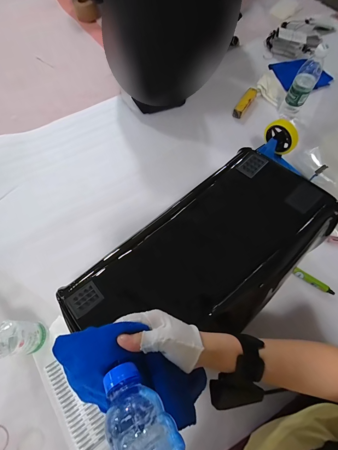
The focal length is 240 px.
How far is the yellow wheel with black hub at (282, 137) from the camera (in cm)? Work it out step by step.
Opposite edges: (270, 123), (294, 148)
Actual span ≈ 9.6 cm
Apparent span = √((294 − 270)² + (148 − 123)²) = 35 px
Distance from the camera = focal length × actual span ÷ apparent span = 240 × 9.6 ÷ 35 = 65.8 cm
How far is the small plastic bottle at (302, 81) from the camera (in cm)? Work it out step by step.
Opposite edges: (325, 44), (283, 118)
Actual span ≈ 26.4 cm
Apparent span = √((325 − 283)² + (118 − 44)²) = 85 px
Distance from the camera = focal length × actual span ÷ apparent span = 240 × 26.4 ÷ 85 = 74.5 cm
